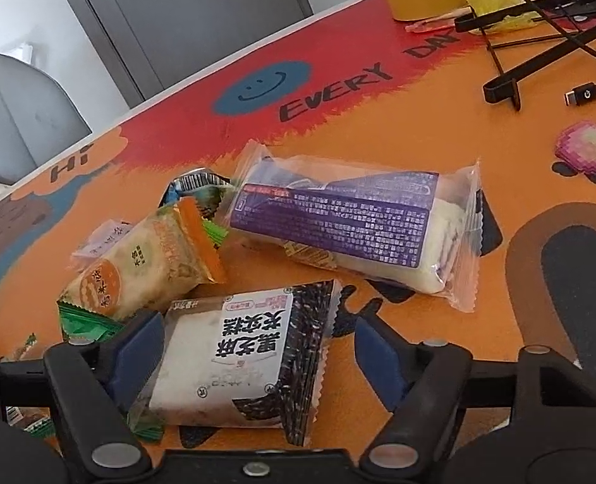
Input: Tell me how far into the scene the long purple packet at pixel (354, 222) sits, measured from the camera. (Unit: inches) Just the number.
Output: 7.5
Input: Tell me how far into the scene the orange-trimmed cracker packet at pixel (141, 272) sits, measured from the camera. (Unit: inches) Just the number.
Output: 7.7
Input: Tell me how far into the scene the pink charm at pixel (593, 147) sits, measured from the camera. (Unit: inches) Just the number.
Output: 8.0
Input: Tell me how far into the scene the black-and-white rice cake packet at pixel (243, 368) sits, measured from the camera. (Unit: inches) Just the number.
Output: 6.3
